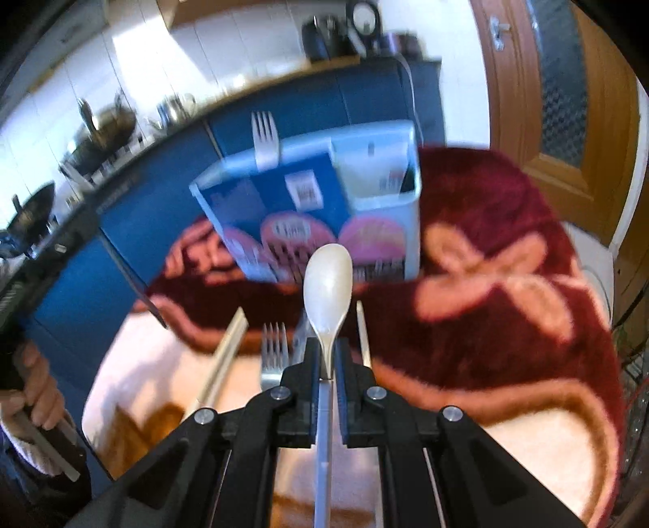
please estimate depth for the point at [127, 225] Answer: Roughly 47.9 cm.
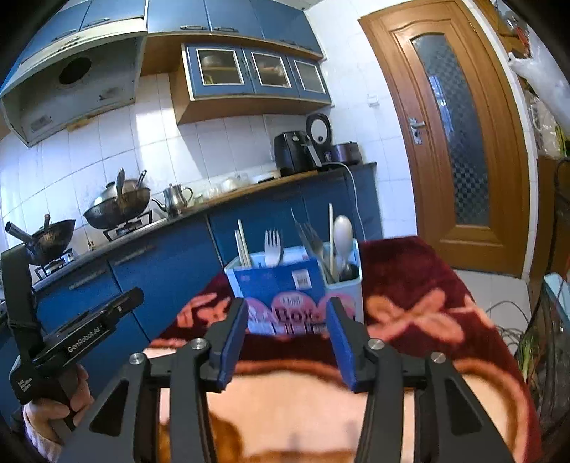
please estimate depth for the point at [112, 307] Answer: Roughly 14.6 cm.
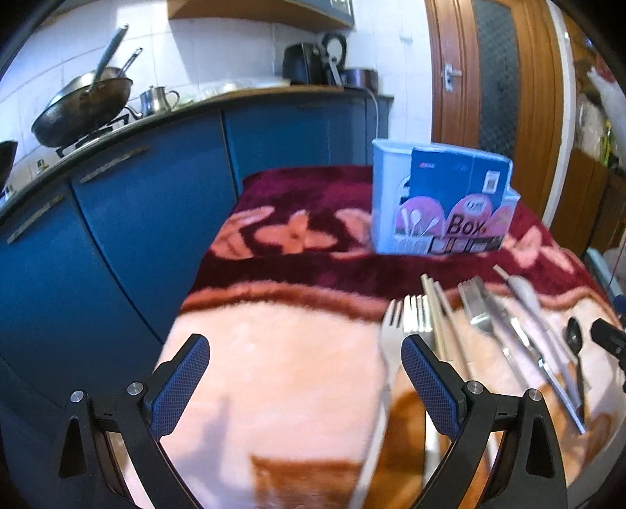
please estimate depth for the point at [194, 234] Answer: Roughly 54.1 cm.
